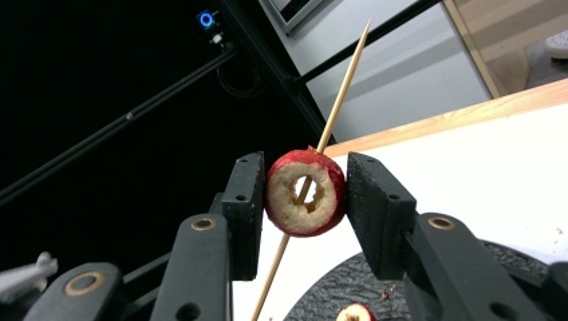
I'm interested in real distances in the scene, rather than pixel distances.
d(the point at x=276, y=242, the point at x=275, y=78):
1.255m
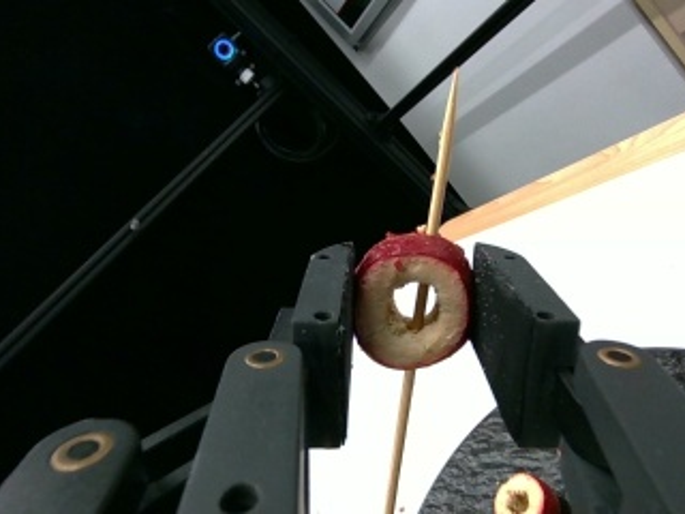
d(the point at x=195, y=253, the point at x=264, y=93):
0.593m
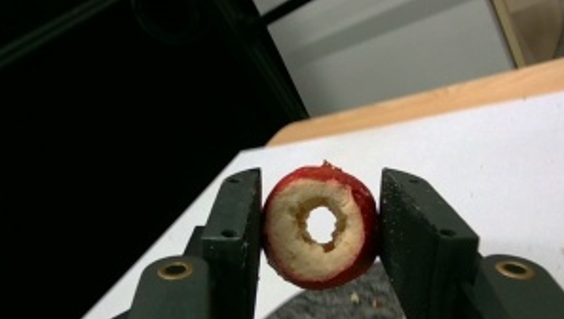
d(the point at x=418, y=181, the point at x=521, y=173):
0.212m
